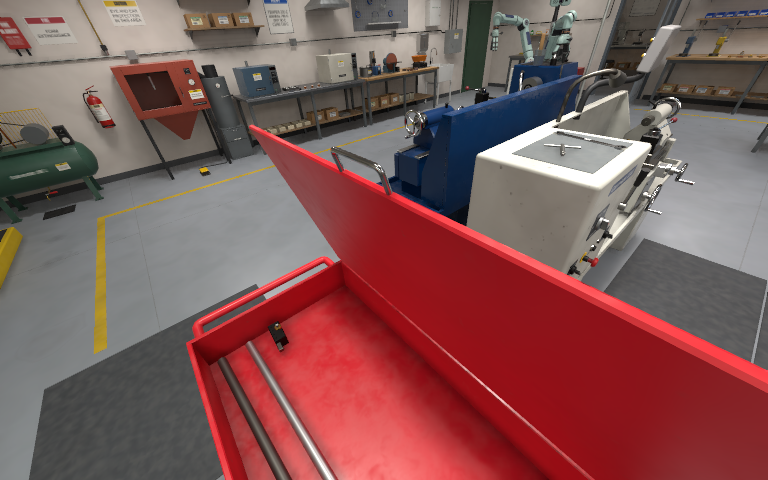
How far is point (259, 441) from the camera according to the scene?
0.638m

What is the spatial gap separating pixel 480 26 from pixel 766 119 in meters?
6.195

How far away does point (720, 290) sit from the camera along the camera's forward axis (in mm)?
1973

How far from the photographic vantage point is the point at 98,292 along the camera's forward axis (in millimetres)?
2340

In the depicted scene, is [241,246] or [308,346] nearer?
[308,346]

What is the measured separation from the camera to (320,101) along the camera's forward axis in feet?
19.154

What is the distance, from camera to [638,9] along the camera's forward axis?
8137 millimetres

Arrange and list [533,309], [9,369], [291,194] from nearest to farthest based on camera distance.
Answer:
[533,309], [9,369], [291,194]

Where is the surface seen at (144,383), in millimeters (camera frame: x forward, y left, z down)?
(1674, 1423, 852)

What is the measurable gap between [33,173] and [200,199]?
1.831m

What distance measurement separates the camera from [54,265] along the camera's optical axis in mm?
2679

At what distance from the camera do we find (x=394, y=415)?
2.248 ft

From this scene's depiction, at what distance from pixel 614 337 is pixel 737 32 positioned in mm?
8943

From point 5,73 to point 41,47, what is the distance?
49.2 centimetres

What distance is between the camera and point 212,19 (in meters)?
4.098

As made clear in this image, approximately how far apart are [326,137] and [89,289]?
13.829ft

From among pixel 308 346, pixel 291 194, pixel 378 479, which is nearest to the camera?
pixel 378 479

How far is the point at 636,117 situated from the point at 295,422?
7449mm

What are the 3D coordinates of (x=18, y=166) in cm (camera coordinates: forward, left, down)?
(326.3, 423.3, -85.1)

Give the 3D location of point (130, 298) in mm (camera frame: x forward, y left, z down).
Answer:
(2262, 2035, 470)

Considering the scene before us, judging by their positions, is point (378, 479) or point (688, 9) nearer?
point (378, 479)

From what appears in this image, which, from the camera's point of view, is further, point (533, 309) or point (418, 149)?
point (418, 149)

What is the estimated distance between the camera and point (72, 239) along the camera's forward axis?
9.966 ft
